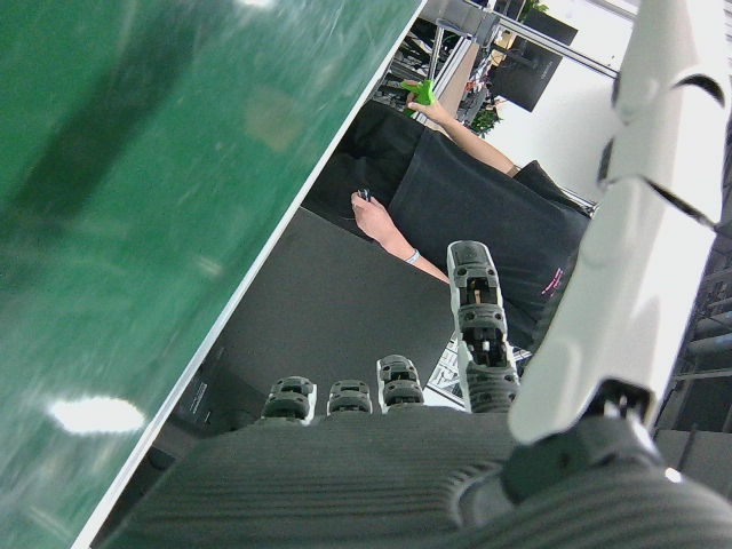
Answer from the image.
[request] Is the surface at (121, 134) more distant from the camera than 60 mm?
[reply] Yes
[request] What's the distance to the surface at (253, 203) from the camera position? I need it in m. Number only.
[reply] 0.230
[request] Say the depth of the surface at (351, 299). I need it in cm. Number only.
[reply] 58.2
